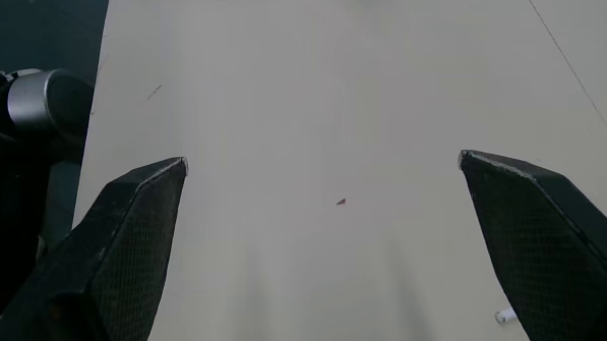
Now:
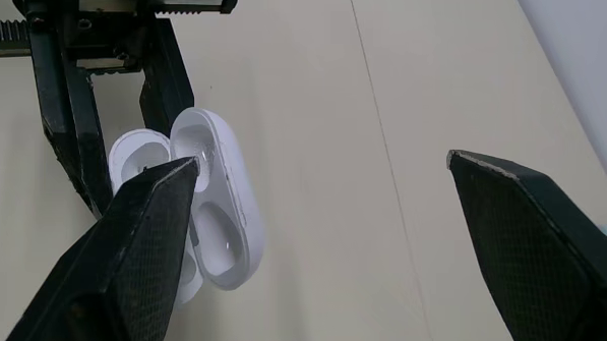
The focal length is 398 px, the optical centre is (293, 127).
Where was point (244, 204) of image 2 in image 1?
moved
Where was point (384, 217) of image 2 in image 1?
[580, 101]
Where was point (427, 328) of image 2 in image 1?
out of view
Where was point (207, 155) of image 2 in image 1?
moved
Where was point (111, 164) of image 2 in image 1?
moved
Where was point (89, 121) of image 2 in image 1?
moved
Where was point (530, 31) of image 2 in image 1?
out of view
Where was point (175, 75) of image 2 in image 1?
moved
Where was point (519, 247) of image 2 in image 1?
on the gripper
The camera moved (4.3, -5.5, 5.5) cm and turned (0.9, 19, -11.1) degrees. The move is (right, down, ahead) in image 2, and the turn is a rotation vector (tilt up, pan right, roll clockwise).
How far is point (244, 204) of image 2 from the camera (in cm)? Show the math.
Same point in image 1: it moved, so can't triangulate
Depth by eye: about 10.4 cm
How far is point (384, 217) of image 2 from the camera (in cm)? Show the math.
Same point in image 1: (580, 101)
Lens distortion: small
With the camera's turn undone = (580, 101) rotated by (-0.9, -19, 11.1) degrees = (413, 146)
Disparity in y = 146 - 217 = -71 px
Pixels from centre = 146 - 127 = 19 px
Depth = (focal length * move down - pixels from centre * move ahead) / disparity = (398 * (-5.5) - 19 * 5.5) / (-71) = (-2189 - 104.5) / (-71) = -2293.5 / (-71) = 32.3 cm
